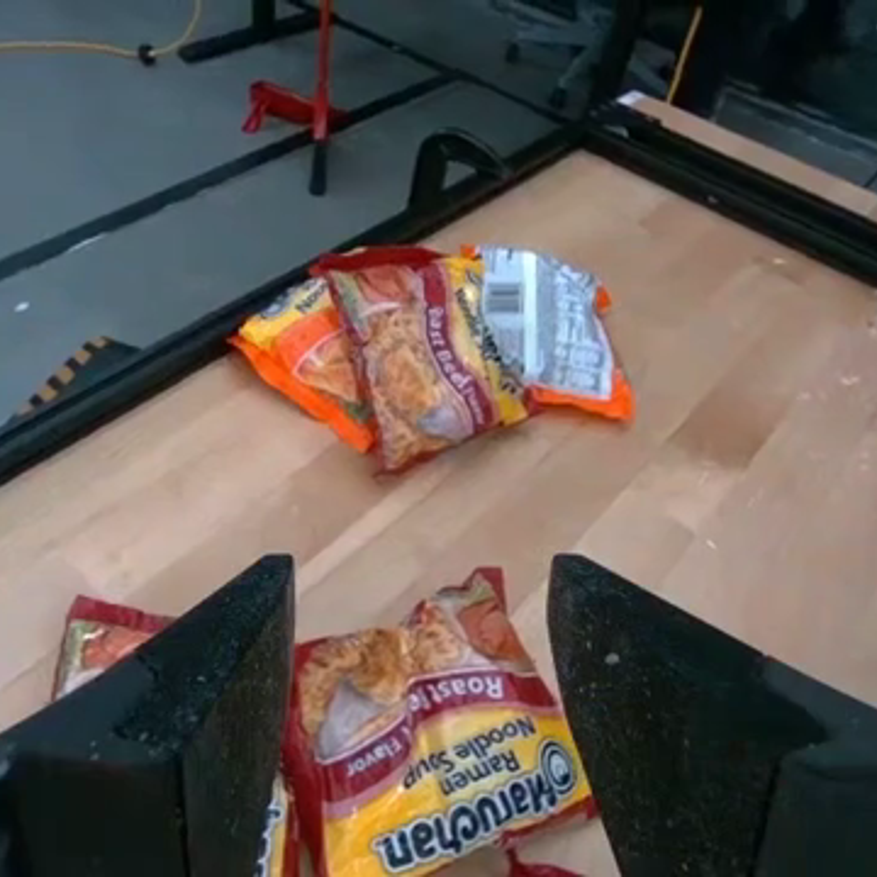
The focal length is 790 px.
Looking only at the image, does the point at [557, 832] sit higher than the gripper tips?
no

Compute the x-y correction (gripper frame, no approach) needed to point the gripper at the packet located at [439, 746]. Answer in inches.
right 1.0 in / down 6.3 in

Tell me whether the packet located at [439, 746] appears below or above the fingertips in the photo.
below

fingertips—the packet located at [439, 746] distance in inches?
8.7 in

